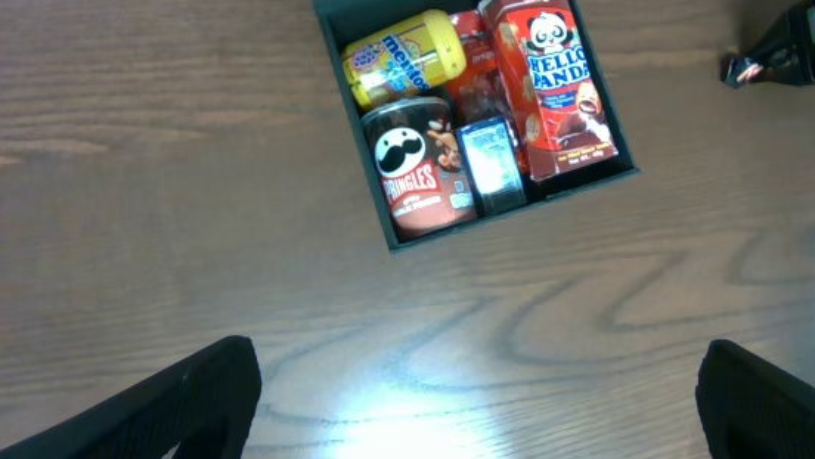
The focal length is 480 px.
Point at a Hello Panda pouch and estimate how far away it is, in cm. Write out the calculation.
Pixel: (527, 14)
Opposite edges: (506, 91), (586, 66)
Size in pixels = √((586 - 506)² + (91 - 66)²) = 84 px
True size ≈ 6.4 cm
Depth = focal length × true size / size in pixels = 480 × 6.4 / 84 = 36.6 cm
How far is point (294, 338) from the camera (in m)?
0.385
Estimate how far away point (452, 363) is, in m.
0.404
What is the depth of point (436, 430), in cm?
39.4
